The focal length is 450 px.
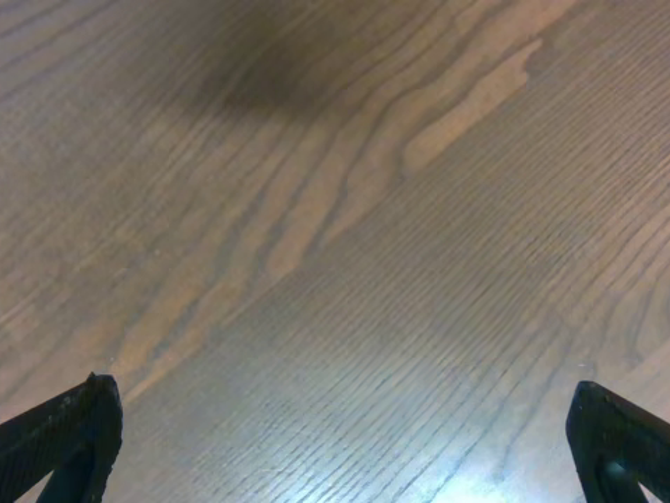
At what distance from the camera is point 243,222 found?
28.0 centimetres

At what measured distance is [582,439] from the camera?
3.53 inches

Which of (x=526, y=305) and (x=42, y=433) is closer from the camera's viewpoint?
(x=42, y=433)

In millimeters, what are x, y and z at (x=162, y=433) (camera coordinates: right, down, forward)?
(-104, 110, 275)

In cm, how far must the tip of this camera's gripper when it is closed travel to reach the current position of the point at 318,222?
19.2

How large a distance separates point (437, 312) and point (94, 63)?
264mm

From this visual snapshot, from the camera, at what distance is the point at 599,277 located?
10.94 inches

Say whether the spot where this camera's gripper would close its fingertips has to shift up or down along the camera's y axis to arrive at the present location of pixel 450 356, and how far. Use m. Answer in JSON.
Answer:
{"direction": "down", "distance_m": 0.030}

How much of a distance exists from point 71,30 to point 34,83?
4.1cm

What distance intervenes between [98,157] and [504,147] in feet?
0.831

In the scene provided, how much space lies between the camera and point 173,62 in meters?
0.284

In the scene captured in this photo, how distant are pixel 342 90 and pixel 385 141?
4.2cm

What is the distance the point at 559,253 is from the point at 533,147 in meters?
0.068

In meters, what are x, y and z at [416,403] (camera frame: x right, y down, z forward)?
(0.050, 0.092, 0.275)

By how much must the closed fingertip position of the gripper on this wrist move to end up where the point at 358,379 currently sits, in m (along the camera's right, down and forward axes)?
(0.013, 0.043, 0.181)

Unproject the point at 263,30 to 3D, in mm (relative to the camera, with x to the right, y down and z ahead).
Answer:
(-45, -139, 285)

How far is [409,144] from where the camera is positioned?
282 millimetres

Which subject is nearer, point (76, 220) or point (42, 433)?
point (42, 433)

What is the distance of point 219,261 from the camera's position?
27.9 cm

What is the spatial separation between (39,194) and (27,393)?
121 millimetres

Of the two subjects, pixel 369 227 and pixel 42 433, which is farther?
pixel 369 227

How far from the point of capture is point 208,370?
0.277 m

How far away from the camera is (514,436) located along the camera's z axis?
274mm

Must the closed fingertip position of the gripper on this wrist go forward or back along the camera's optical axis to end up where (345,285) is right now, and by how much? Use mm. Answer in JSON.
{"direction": "forward", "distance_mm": 183}

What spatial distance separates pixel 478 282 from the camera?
278 millimetres
